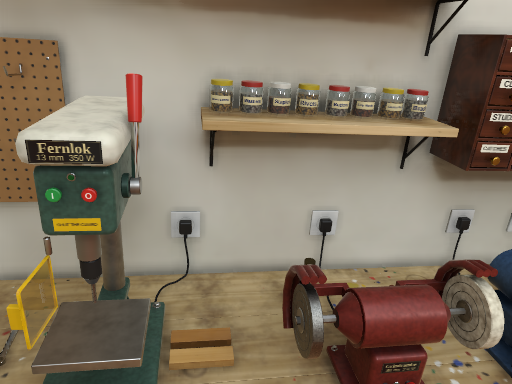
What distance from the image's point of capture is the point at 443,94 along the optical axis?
42.44 inches

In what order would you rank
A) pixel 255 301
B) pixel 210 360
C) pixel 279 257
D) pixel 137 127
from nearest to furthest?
pixel 137 127 < pixel 210 360 < pixel 255 301 < pixel 279 257

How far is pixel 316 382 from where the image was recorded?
0.816m

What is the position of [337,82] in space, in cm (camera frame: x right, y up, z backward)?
(21.9, 29.4, -102.1)

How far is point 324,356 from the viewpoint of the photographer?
0.885 meters

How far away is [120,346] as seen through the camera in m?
0.692

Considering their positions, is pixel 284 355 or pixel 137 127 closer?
pixel 137 127

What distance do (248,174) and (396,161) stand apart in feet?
1.470

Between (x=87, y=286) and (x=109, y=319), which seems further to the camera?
(x=87, y=286)

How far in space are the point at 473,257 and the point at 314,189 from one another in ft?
2.174

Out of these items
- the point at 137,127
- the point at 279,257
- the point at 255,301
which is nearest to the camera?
the point at 137,127

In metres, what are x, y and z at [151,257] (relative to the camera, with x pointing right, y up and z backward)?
(-0.312, -0.196, -1.136)

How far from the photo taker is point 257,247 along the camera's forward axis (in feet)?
3.869

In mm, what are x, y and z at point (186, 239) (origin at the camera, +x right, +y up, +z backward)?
(-207, -141, -1131)

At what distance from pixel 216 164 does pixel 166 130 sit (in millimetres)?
162

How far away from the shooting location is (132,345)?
69.6cm

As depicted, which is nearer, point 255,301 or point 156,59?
point 156,59

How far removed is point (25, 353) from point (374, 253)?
100.4 cm

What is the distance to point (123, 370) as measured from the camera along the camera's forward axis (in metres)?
0.776

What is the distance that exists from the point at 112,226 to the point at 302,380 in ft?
1.719

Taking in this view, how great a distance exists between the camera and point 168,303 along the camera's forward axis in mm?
1022

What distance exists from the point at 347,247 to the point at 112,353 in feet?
2.593

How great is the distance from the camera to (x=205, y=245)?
3.768 feet
